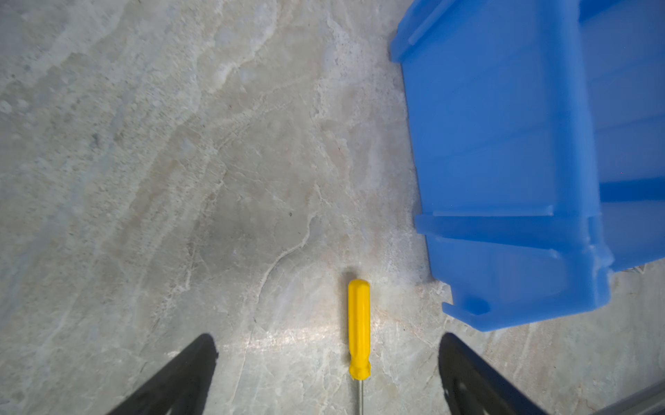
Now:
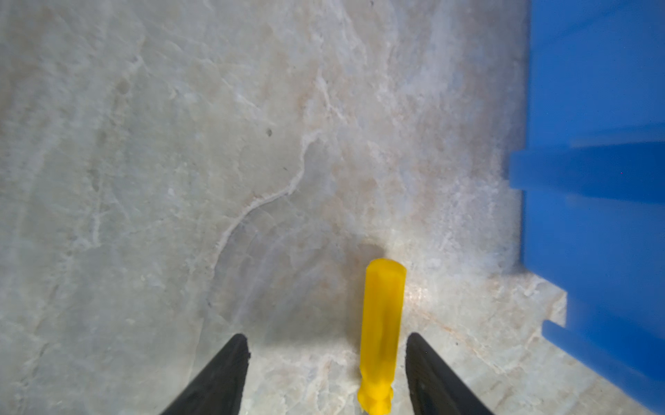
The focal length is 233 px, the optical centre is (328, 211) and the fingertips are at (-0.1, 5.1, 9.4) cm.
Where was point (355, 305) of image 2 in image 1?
[343, 311]
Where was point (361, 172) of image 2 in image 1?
[340, 231]
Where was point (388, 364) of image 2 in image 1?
[366, 344]
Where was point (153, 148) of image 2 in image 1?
[226, 227]
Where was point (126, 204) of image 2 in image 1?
[208, 262]
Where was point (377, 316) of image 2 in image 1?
[357, 315]
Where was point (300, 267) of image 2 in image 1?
[309, 290]
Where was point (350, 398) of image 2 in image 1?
[344, 377]
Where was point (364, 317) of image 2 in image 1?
[349, 318]
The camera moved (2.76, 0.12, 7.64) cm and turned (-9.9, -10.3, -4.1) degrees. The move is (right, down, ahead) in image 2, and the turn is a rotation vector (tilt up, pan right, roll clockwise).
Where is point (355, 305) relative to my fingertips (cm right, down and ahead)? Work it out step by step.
In image 1: (343, 311)
Lens distortion: small, but non-square pixels can throw off triangulation
Depth by eye ≈ 11.1 cm
Right of the camera ≈ 1.3 cm
Down from the camera ≈ 4.2 cm
Offset = (right, down, depth) - fingertips = (1.3, 4.2, 11.1) - (-0.1, 5.1, 9.4) = (1.4, -0.9, 1.7) cm
Would closing now pinch that exact spot? no
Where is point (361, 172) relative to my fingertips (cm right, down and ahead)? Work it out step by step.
In image 1: (340, 231)
Lens distortion: small
Corrected for the turn = (340, 231) rotated by (9.9, 10.3, 4.1) degrees = (383, 193)
Parallax in x = 383 - 361 = 22 px
Pixels from centre = 383 - 328 = 55 px
Depth = (focal length · move right - pixels from centre · move ahead) / parallax = (233 · 2.76 - 55 · 7.64) / 22 = (643.08 - 420.2) / 22 = 222.88 / 22 = 10.1 cm
Right of the camera = (x - centre x) · depth / focal length = (361 - 328) · 10.1 / 233 = 1.4 cm
Down from the camera = (y - centre y) · depth / focal length = (172 - 211) · 10.1 / 233 = -1.7 cm
Offset = (right, down, depth) - fingertips = (1.4, -1.7, 10.1) - (-0.1, 5.1, 9.4) = (1.5, -6.8, 0.7) cm
Would closing now pinch that exact spot? no
